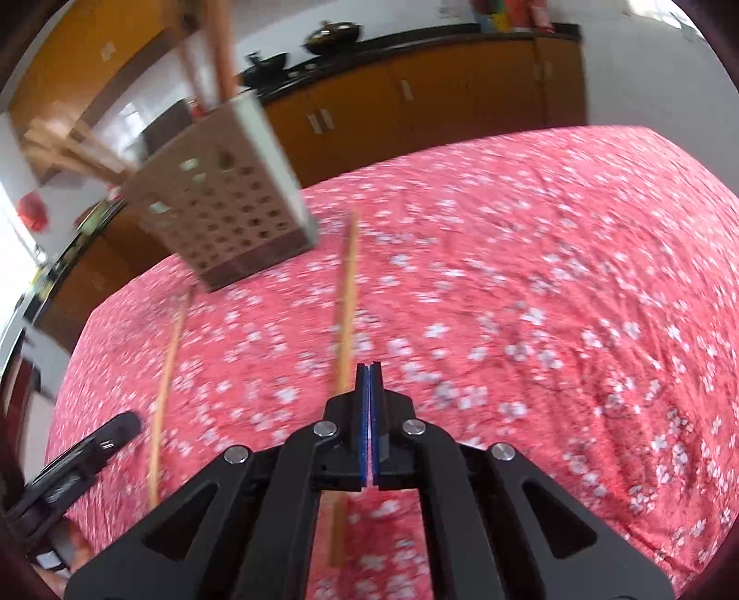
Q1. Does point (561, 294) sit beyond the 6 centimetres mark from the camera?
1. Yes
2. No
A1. 1.

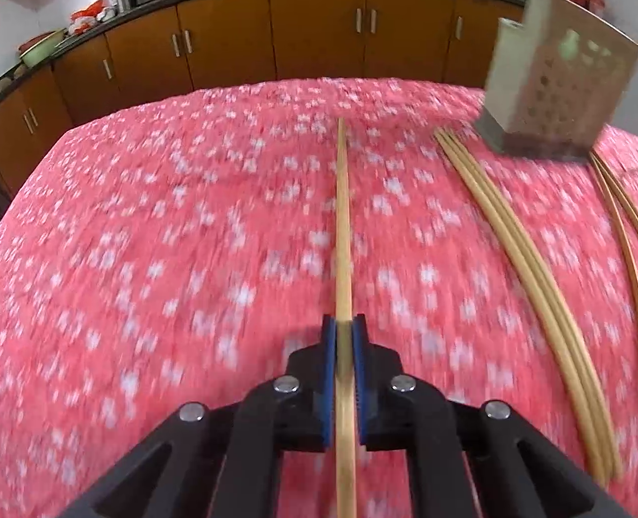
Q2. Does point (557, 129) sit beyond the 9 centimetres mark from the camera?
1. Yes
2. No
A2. 1.

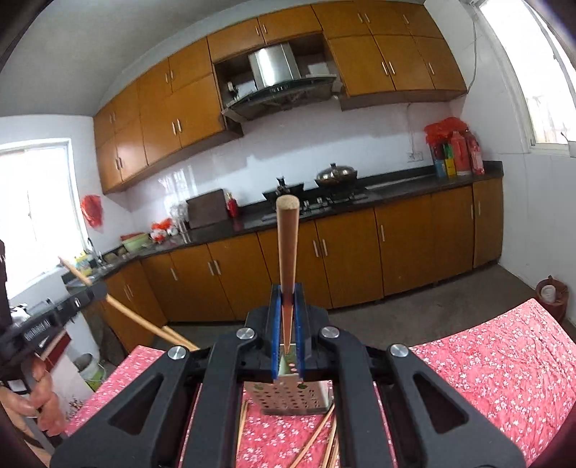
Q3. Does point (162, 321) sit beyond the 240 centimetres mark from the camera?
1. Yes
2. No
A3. 2.

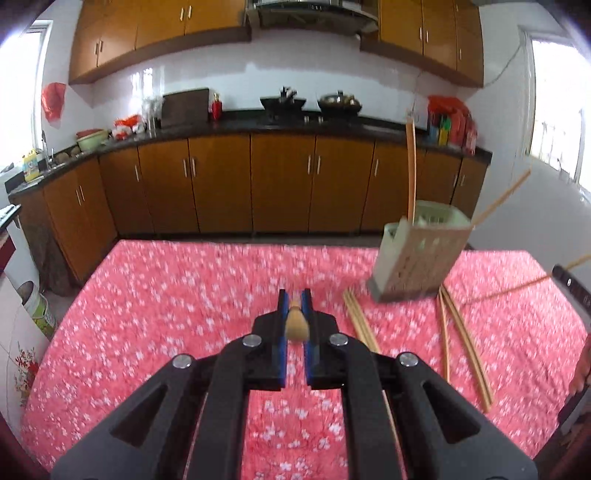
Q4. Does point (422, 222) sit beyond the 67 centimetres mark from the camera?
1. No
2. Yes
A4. 1.

